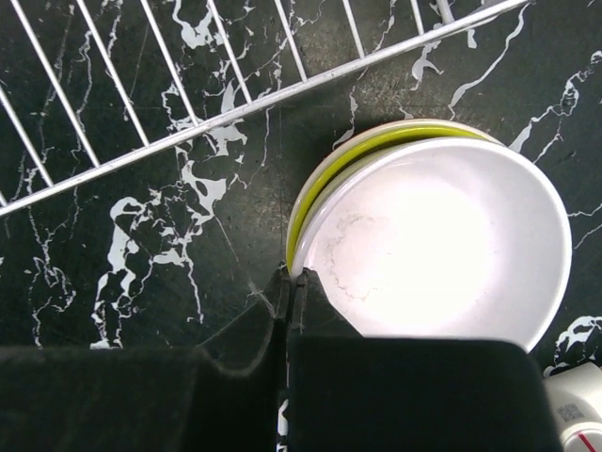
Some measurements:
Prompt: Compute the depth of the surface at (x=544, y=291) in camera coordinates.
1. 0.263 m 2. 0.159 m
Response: 2. 0.159 m

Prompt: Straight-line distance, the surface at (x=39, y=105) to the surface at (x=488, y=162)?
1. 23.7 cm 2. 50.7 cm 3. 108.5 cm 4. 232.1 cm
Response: 1. 23.7 cm

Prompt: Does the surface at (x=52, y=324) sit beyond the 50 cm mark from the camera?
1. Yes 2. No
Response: 2. No

